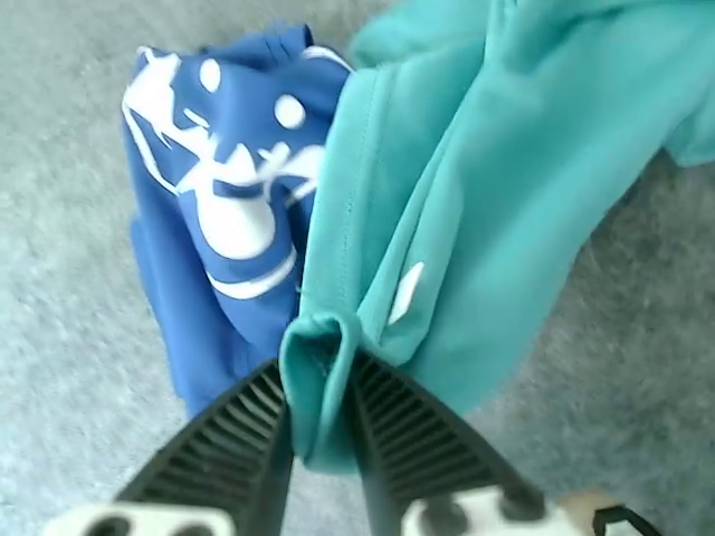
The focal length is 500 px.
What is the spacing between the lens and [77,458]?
300mm

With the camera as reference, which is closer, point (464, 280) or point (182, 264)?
point (464, 280)

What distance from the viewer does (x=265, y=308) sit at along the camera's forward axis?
198mm

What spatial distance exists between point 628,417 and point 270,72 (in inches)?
8.47

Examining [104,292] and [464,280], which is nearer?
[464,280]

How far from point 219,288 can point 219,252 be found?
16mm

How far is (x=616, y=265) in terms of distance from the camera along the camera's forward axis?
0.23 meters

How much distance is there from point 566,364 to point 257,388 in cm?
17.2

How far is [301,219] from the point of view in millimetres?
196

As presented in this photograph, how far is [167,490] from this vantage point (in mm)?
82

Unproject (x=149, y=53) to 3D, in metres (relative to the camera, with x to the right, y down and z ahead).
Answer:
(-0.089, -0.093, 0.218)

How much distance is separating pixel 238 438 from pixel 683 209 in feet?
0.72

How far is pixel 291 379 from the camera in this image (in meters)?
0.11

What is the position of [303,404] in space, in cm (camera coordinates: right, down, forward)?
(-1.2, 3.1, 11.5)

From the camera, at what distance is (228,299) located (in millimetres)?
200

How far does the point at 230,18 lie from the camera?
28.3 cm

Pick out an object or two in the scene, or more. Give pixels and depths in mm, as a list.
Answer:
- teal shirt (492,169): 158 mm
